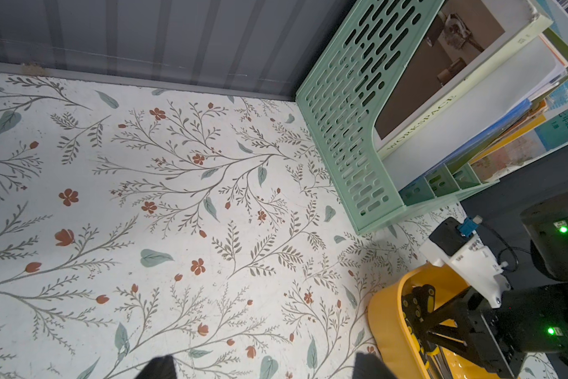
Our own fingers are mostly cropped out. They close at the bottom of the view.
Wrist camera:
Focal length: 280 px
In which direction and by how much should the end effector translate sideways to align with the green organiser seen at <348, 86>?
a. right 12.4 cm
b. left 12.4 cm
a
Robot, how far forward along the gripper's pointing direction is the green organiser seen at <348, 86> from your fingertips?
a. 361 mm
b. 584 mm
a
